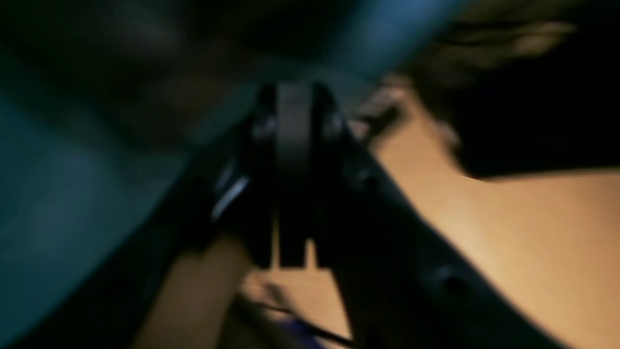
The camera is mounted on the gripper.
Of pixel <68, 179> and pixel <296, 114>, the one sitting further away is pixel <68, 179>.
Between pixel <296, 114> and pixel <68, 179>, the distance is 14.3 cm.
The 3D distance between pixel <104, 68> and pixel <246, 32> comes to 6.8 cm.
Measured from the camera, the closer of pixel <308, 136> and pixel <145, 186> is pixel <308, 136>.
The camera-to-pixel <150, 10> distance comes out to 18.5 cm.
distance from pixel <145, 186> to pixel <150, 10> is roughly 8.2 cm
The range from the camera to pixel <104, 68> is 18.3 cm.
